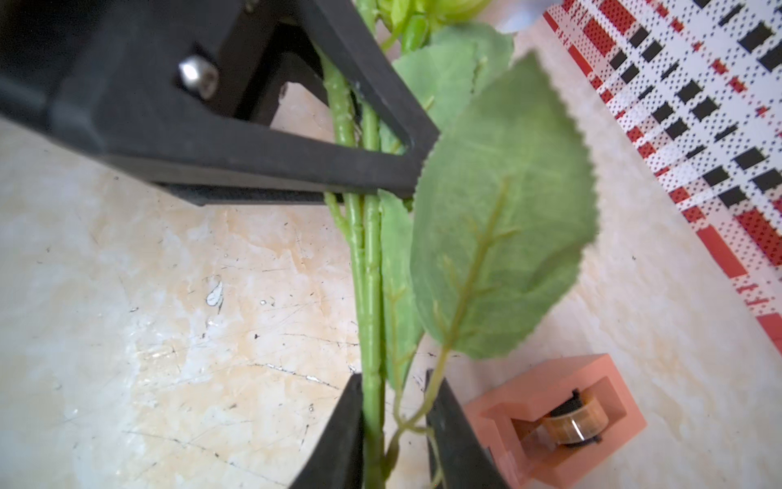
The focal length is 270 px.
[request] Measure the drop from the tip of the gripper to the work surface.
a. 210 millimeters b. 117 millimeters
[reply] b
